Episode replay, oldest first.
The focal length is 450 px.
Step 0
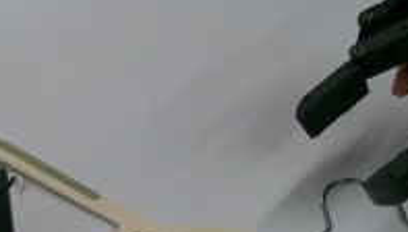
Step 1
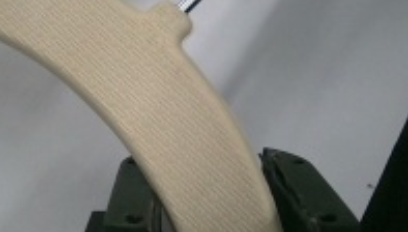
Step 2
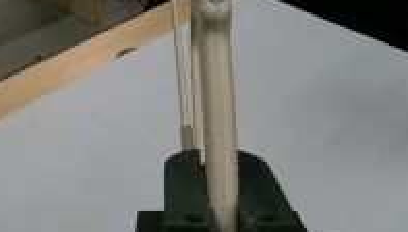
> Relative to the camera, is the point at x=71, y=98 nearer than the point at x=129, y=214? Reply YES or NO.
NO
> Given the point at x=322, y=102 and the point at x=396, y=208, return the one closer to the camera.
I'd say the point at x=396, y=208.
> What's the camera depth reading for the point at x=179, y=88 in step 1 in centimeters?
That's 7.6 cm.
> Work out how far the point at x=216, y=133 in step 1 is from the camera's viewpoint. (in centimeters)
Depth: 7.6 cm.
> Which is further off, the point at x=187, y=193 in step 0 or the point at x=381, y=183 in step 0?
Looks like the point at x=187, y=193 in step 0.
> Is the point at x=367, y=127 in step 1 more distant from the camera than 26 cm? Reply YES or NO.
NO
